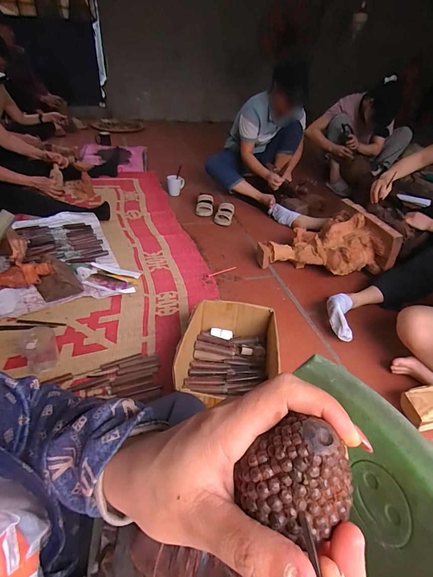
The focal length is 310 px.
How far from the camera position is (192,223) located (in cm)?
163.1

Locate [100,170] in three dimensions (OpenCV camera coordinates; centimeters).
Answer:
(-71.5, -73.1, 193.6)

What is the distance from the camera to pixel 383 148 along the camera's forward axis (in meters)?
1.921

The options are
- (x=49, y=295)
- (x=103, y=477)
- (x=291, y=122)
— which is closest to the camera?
(x=103, y=477)

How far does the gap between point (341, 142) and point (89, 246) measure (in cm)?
152.5

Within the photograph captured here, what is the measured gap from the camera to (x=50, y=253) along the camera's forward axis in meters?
1.250

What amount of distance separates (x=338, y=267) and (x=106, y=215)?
1.059m

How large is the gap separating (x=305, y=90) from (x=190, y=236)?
2.893 feet

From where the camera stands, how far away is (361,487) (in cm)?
32.5

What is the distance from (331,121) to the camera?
1.853 metres

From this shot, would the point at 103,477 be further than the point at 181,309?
No

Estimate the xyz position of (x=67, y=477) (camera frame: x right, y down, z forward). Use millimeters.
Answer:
(-108, 137, 227)

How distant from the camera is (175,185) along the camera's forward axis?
1.808 m

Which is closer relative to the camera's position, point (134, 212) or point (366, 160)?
point (134, 212)

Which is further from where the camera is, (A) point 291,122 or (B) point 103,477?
(A) point 291,122

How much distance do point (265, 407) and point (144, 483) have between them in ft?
0.256

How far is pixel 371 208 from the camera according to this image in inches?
51.93

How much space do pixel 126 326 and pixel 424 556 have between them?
2.933ft

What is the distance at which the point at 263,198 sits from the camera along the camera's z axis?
1.722 meters

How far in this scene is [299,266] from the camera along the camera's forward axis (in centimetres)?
134.5

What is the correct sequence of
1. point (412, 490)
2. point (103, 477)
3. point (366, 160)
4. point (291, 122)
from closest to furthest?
point (103, 477) → point (412, 490) → point (291, 122) → point (366, 160)

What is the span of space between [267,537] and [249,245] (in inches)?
52.81

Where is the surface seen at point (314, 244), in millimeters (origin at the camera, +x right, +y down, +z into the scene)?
(403, -179, 1287)
